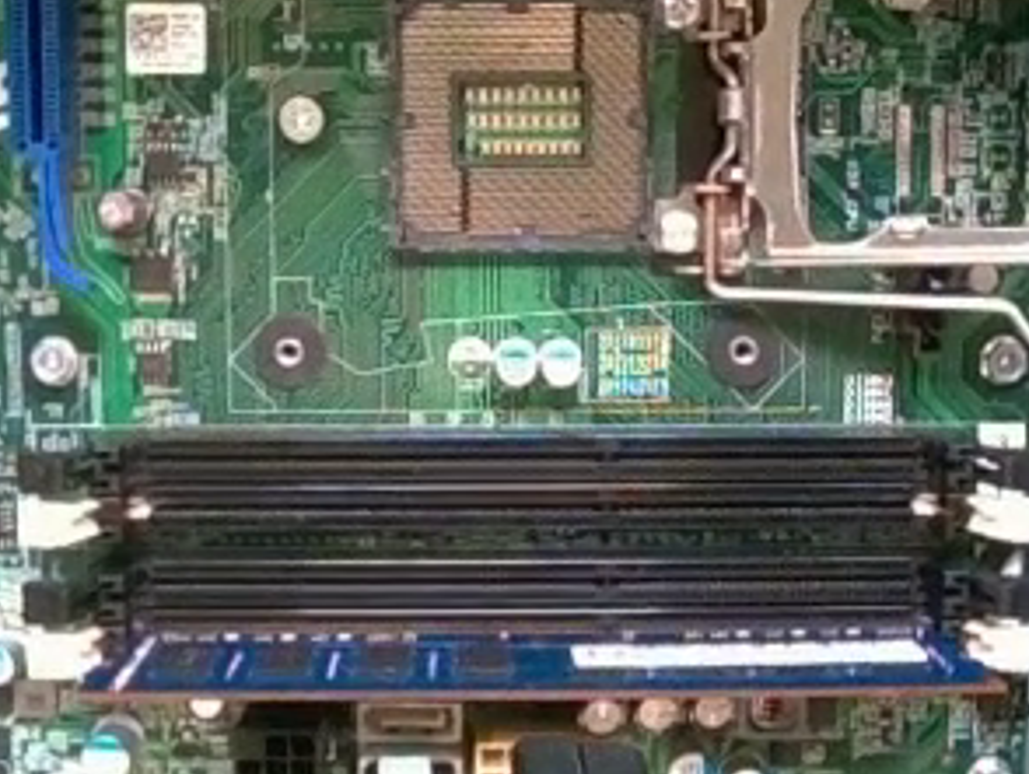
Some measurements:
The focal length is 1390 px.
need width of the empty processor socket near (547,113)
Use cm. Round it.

4 cm

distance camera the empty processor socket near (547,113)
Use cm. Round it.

22 cm

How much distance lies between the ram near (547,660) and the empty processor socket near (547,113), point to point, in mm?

86 mm

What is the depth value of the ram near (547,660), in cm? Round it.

21 cm

